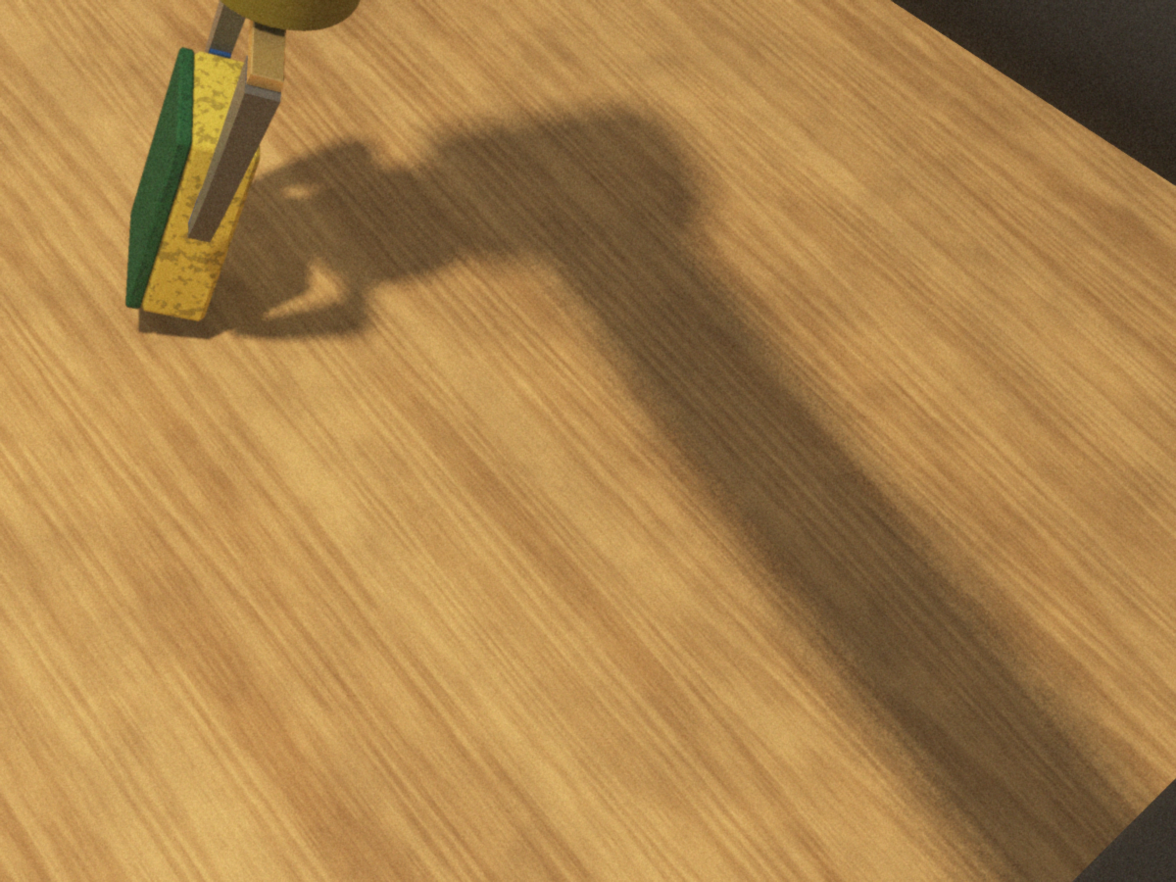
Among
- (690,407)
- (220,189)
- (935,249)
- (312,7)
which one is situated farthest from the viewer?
(935,249)

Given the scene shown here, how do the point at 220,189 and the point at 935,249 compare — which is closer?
the point at 220,189

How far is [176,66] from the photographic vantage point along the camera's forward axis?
716 millimetres

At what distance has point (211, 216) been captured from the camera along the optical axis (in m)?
0.677

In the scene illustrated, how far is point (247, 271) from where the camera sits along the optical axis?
79.8 cm

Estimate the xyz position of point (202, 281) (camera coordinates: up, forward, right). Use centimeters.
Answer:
(6.5, 73.4, -15.8)

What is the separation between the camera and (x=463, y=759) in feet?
2.155

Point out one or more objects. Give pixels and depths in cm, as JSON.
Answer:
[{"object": "sponge", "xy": [174, 189], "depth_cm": 69.6}]

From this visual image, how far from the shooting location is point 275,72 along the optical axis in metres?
0.617

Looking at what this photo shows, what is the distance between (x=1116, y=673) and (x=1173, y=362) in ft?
0.679

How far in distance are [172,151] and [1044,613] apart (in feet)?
1.328

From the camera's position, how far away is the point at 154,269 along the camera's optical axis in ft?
2.385

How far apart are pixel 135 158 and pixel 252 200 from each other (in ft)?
0.191

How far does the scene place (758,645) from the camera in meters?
0.719

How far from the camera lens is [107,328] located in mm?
759

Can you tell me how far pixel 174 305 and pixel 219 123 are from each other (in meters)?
0.086

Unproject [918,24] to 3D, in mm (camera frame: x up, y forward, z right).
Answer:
(241, 1039, 192)

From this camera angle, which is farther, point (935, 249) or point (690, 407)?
point (935, 249)
